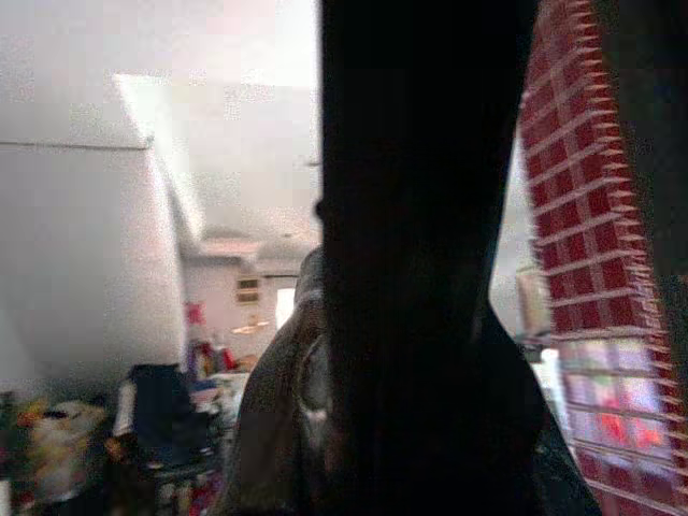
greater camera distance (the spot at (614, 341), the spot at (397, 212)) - the spot at (614, 341)
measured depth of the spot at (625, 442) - 22.0 inches
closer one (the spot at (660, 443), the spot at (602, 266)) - the spot at (660, 443)
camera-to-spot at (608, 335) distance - 23.2 inches
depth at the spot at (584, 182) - 24.9 inches
